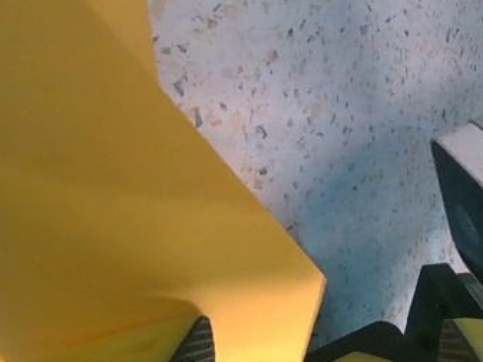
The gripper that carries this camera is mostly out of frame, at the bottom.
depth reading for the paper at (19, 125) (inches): 3
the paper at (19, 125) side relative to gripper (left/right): left
